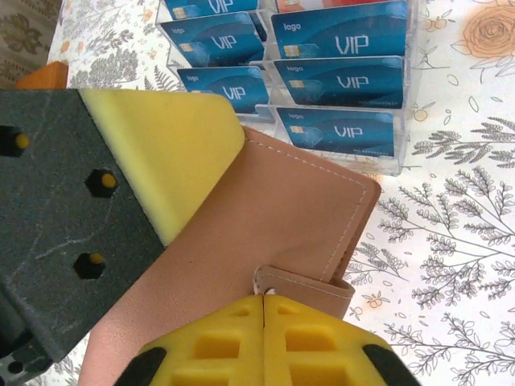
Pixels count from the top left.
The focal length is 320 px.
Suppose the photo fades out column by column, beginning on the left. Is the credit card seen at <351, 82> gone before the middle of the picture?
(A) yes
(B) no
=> B
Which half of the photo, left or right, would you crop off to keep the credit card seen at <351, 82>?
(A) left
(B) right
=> A
